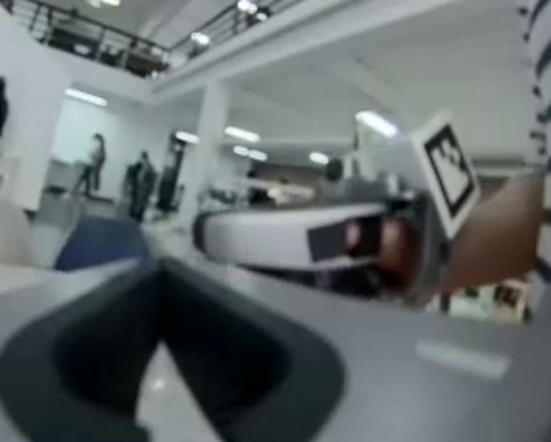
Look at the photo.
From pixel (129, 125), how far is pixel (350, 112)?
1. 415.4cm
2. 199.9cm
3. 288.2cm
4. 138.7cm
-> 1
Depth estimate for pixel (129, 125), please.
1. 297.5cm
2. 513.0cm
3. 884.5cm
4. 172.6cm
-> 2
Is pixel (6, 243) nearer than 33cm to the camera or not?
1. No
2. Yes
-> 1
